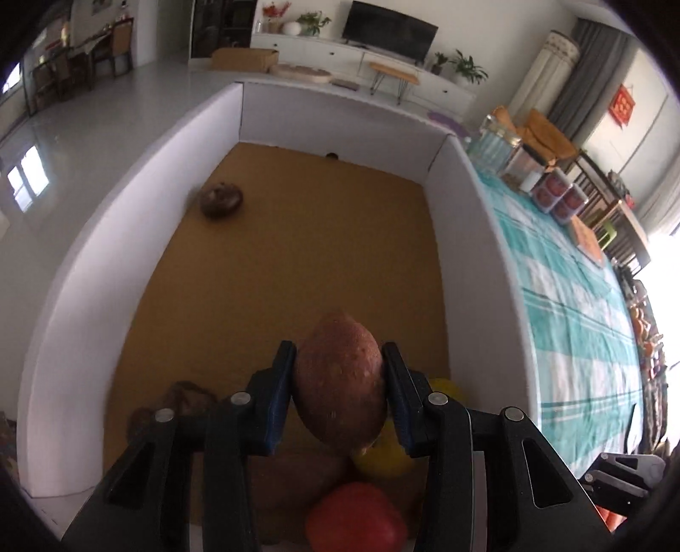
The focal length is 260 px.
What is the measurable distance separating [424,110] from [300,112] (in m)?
2.502

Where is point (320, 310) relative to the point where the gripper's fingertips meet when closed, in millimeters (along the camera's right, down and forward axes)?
(-14, -10, 95)

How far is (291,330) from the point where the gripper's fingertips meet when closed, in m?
0.087

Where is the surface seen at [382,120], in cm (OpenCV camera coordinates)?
(6.0, -21.0, 29.4)

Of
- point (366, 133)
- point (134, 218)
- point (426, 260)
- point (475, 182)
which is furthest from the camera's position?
point (366, 133)

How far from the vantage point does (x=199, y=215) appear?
0.243 meters

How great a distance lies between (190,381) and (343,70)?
2.821 meters

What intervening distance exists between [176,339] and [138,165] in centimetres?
14.0

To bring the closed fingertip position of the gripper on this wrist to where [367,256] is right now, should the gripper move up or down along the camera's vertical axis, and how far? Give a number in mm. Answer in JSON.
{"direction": "up", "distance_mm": 60}

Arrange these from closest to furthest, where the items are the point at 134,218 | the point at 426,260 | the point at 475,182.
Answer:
1. the point at 134,218
2. the point at 475,182
3. the point at 426,260

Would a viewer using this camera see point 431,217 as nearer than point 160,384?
No

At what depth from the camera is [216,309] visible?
201 mm

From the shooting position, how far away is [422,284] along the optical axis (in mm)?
268

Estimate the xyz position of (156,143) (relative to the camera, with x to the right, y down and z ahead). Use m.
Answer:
(-0.149, -0.114, 0.157)

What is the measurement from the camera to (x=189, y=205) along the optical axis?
0.802 feet

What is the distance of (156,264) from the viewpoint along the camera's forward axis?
7.94 inches

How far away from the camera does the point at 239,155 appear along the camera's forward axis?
12.13 inches

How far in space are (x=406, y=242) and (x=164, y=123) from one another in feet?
6.098

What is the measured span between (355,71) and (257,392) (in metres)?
2.832

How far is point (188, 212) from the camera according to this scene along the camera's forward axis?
241mm

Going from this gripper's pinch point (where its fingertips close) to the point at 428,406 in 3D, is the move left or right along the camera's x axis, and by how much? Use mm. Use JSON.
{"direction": "right", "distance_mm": 29}

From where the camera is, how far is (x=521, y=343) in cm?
14.3

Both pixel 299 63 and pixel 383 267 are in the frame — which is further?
pixel 299 63

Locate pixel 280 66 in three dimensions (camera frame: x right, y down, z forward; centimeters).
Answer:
(-54.0, -206.4, 185.7)

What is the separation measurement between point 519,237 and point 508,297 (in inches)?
12.73

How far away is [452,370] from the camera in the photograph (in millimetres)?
218

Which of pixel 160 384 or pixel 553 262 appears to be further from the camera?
pixel 553 262
